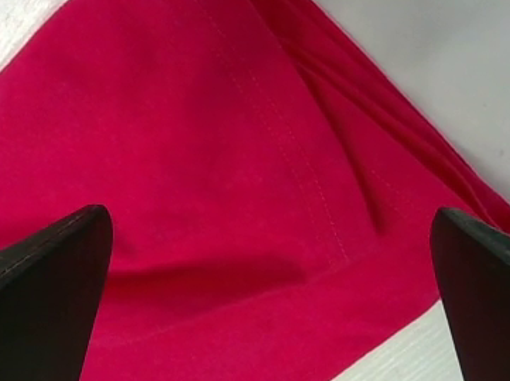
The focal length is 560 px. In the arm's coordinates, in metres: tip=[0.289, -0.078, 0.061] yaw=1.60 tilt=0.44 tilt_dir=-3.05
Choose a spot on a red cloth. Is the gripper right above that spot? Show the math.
Red cloth: at (191, 99)
Going straight down, the gripper lands at: (266, 130)
Gap right in the image ≈ -0.027 m
Gap up in the image ≈ 0.012 m
Image right, in the arm's axes = (cos(yaw), sin(yaw)) = (cos(1.60), sin(1.60)) = (-0.029, 1.000)
Image up, in the arm's axes = (-sin(yaw), cos(yaw)) = (-1.000, -0.029)
Move = gap right * image right + gap up * image up = -0.027 * (-0.029, 1.000) + 0.012 * (-1.000, -0.029) = (-0.011, -0.027) m
Goal = tip + move = (0.289, -0.078) + (-0.011, -0.027) = (0.278, -0.105) m
Distance to move = sqrt((-0.011)^2 + (-0.027)^2) = 0.029 m
Lined up (within 0.02 m)? 0.029 >= 0.02, so no
